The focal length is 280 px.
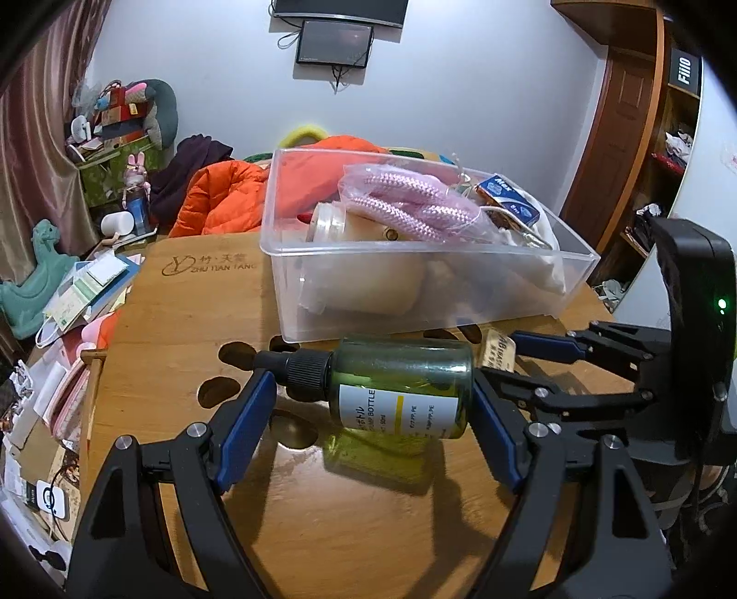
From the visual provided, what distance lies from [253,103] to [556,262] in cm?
177.6

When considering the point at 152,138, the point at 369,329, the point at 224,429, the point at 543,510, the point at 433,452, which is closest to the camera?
the point at 543,510

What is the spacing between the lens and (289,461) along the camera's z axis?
118 mm

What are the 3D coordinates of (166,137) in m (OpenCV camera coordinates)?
(-1.165, -0.920, 1.119)

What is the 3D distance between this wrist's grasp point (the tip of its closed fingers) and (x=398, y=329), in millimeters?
59

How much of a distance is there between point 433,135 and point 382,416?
6.347 feet

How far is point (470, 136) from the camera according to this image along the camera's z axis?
1.64m

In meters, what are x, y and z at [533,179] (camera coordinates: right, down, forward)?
(1.361, -0.977, 1.913)

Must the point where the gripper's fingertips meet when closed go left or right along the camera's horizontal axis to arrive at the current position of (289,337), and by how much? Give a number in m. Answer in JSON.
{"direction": "left", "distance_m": 0.047}

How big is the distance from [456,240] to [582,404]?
0.11 meters

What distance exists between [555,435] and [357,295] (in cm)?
11.4

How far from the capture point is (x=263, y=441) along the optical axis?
0.12m

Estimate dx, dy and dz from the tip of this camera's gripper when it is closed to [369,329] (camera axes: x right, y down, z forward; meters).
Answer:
(0.001, -0.015, 0.046)

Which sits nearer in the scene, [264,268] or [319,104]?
[264,268]

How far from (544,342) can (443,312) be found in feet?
0.25

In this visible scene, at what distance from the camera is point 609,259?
115.9 cm

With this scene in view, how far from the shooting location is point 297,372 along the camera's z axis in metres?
0.11

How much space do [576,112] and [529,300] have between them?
8.267ft

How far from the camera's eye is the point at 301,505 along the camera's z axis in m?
0.10

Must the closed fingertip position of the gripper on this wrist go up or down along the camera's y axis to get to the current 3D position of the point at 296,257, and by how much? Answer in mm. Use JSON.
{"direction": "up", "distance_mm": 52}

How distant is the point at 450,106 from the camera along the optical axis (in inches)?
58.17

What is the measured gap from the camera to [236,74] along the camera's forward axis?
112.2 cm

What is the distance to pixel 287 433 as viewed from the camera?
129 millimetres

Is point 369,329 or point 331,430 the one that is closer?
point 331,430

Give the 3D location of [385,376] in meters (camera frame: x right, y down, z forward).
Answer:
(0.006, 0.028, 0.097)

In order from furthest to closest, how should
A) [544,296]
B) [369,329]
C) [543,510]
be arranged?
[544,296], [369,329], [543,510]
